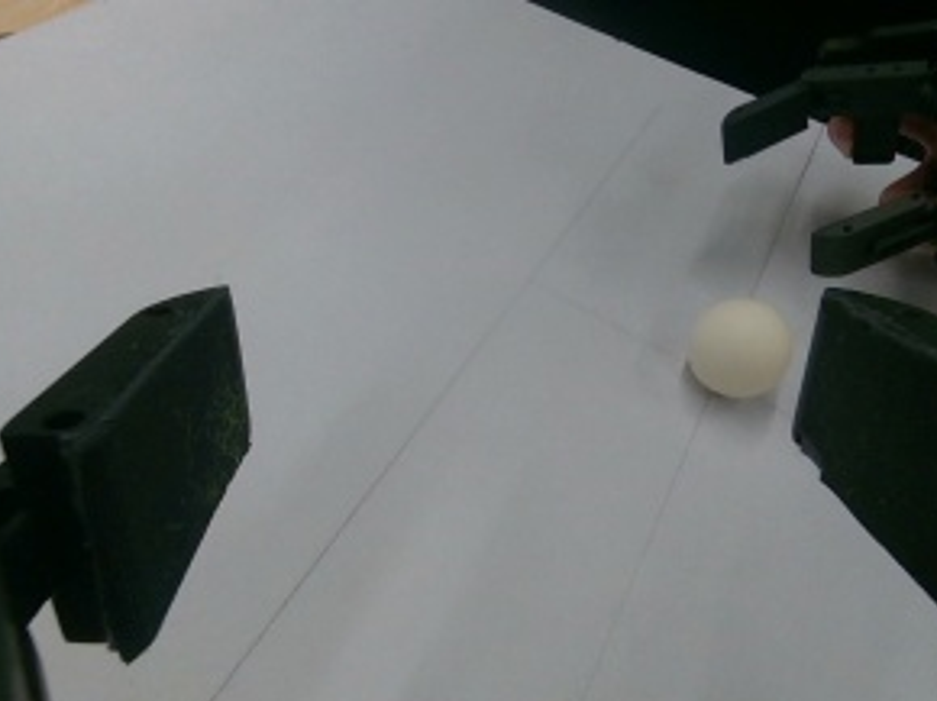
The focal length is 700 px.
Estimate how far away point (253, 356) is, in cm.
26.5
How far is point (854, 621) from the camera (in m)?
0.241
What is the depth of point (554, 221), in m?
0.347
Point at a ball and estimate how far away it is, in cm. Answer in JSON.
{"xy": [738, 347], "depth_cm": 27.1}
